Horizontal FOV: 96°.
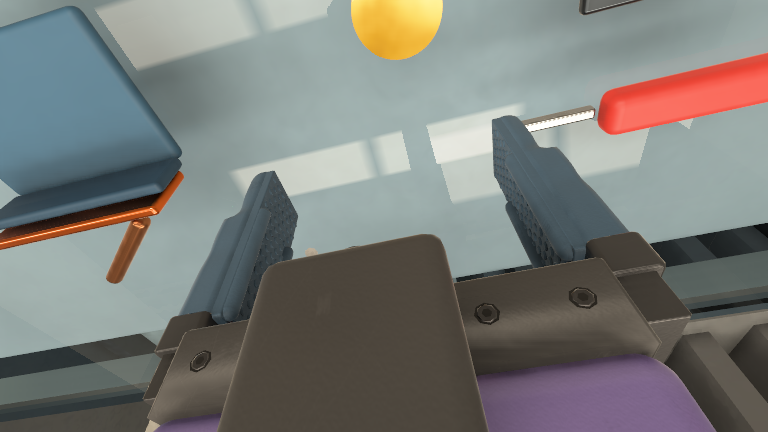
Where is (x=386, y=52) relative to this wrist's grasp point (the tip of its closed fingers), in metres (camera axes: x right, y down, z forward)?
(0.001, -0.080, 0.055)

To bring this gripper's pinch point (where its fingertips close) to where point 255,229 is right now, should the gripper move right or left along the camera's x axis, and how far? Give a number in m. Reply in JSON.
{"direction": "left", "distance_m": 0.047}

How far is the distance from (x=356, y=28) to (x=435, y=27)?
4.6cm

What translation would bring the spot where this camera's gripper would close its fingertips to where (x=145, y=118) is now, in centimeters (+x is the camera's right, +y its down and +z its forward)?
(-15.9, -4.5, 7.3)

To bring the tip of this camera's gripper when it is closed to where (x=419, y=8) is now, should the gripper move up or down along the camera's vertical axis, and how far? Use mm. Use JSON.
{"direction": "up", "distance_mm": 98}

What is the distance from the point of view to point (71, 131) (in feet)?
0.766

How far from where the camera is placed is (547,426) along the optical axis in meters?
0.051

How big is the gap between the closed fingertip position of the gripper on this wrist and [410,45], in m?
0.099

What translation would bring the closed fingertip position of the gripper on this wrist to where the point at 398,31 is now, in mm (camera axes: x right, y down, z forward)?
(8, -89, 47)

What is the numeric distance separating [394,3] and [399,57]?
0.095 ft

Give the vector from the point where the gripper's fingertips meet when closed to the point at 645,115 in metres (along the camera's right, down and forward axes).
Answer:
(0.171, -0.046, 0.070)

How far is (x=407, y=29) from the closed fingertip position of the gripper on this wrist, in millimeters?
102

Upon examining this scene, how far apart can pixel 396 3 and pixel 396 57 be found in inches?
1.13

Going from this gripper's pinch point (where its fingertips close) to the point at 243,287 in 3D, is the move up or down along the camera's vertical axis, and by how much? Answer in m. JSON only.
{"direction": "down", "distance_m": 0.042}

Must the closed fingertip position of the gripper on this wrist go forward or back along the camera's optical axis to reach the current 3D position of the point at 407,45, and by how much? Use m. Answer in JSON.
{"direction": "forward", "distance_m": 0.052}

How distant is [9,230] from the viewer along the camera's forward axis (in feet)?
0.806

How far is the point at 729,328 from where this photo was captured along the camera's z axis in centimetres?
85.1

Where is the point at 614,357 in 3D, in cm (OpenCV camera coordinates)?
(3.8, 2.3, 5.7)

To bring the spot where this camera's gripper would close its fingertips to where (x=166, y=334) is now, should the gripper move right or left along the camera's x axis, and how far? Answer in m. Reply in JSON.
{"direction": "left", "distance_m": 0.060}

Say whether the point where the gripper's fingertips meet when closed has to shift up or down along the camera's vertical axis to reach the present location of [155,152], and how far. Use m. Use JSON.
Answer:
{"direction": "up", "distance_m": 0.025}
